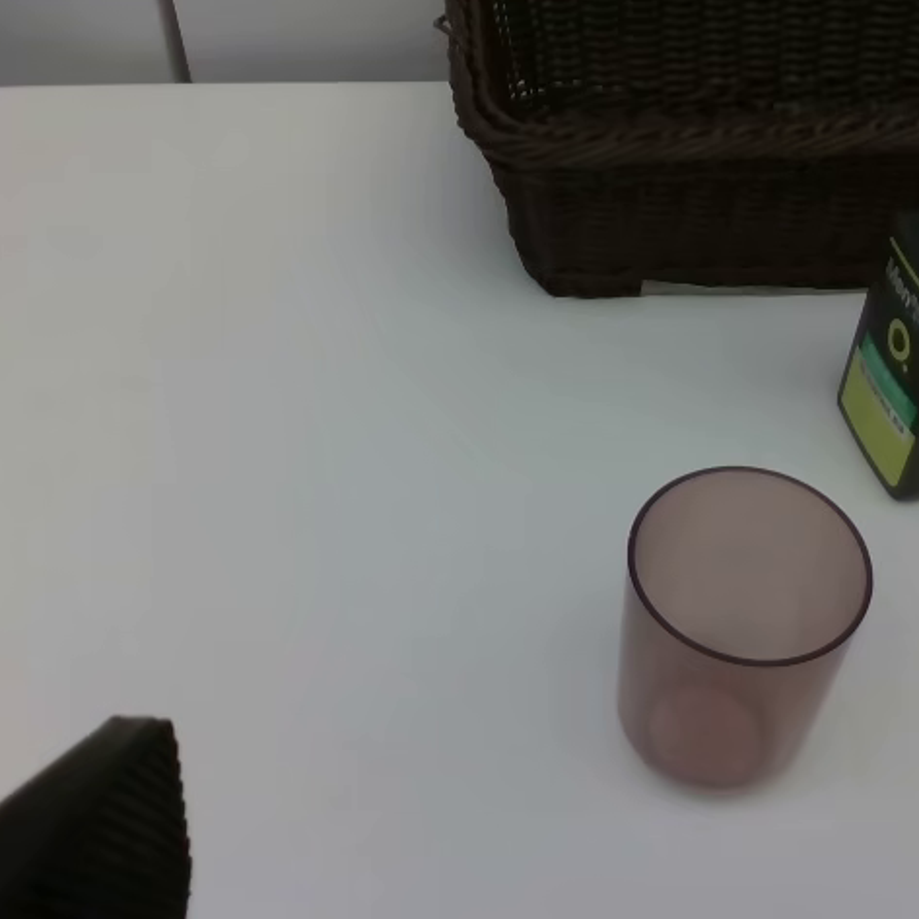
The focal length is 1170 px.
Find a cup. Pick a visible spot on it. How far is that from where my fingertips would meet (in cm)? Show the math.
Where the fingertips would meet: at (567, 747), depth ≈ 12.4 cm
Cup: at (750, 579), depth ≈ 38.2 cm
Ahead = object depth - fingertip depth = 38.2 - 12.4 = 25.8 cm
Right of the fingertips ≈ 6.6 cm
Down from the fingertips ≈ 0.9 cm
Total distance = sqrt(ahead^2 + right^2 + down^2) = sqrt(25.8^2 + 6.6^2 + 0.9^2) = 26.6 cm
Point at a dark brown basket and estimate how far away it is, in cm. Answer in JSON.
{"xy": [715, 133], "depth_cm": 45.4}
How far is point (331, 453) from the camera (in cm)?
47.2
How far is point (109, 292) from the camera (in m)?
0.530
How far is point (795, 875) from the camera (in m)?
0.364
